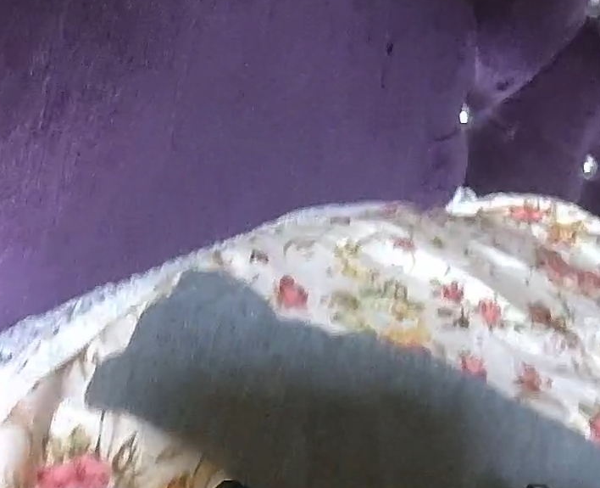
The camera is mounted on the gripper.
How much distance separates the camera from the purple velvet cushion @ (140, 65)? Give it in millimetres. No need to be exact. 206mm
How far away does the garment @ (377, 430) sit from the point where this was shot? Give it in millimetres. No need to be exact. 170mm
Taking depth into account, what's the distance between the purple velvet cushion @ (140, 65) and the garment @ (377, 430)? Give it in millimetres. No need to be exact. 141mm
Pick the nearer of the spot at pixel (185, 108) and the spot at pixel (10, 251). the spot at pixel (10, 251)
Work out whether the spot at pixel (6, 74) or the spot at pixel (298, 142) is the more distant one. the spot at pixel (298, 142)
